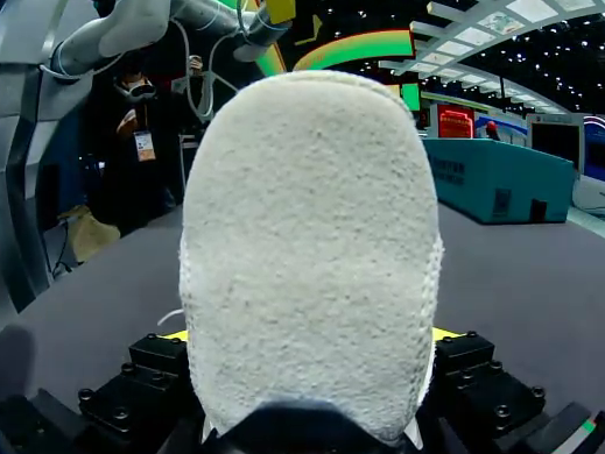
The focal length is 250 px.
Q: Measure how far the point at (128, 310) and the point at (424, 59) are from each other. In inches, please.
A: 337.7 in.
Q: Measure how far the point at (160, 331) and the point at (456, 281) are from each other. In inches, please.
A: 9.8 in.
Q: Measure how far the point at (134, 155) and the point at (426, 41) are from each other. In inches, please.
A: 305.4 in.
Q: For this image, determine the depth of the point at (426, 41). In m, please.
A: 4.962 m.
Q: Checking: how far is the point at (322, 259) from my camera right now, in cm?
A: 5.0 cm.
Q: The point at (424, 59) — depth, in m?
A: 5.681 m.
